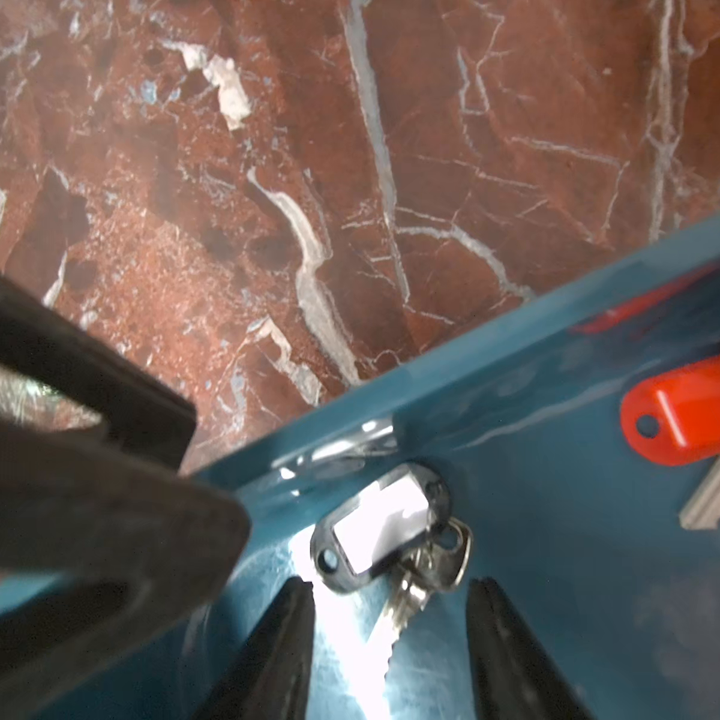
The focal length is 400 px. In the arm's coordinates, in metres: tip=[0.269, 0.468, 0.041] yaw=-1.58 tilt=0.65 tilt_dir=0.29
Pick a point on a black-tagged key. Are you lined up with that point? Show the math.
Black-tagged key: pixel (381, 530)
Spot straight below the gripper: (407, 563)
Offset right in the picture ~ -0.007 m
Offset up in the picture ~ 0.008 m
Picture right, in the arm's axes = (cos(yaw), sin(yaw)) = (cos(-1.58), sin(-1.58)) = (-0.009, -1.000)
Picture up, in the arm's axes = (-sin(yaw), cos(yaw)) = (1.000, -0.009)
Move = offset right * picture right + offset up * picture up = -0.007 * (-0.009, -1.000) + 0.008 * (1.000, -0.009) = (0.008, 0.007) m
Goal = tip + move = (0.269, 0.468) + (0.008, 0.007) = (0.277, 0.475) m
Length of the move = sqrt(0.008**2 + 0.007**2) = 0.011 m
Lined up (within 0.02 m)? 0.011 < 0.02, so yes
